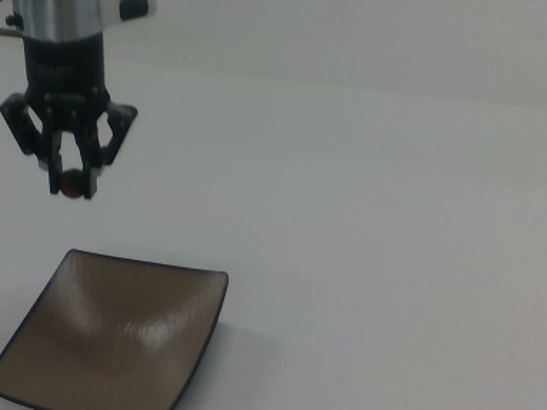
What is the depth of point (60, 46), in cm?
78.2
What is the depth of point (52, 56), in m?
0.780
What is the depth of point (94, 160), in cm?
85.0
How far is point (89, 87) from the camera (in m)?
0.803
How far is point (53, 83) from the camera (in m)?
0.791
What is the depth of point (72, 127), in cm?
83.1
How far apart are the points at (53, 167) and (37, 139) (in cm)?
3.4
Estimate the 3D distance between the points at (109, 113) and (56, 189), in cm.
10.9
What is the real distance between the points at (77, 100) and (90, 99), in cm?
1.3
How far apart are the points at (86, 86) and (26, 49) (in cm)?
6.4
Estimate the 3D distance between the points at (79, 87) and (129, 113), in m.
0.058
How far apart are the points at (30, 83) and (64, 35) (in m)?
0.070
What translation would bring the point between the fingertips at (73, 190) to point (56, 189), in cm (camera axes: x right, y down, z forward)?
-1.7, -0.2, -0.5
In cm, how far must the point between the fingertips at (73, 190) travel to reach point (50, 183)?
2.6
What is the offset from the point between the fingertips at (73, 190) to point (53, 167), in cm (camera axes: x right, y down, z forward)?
-1.8, -2.5, -1.9
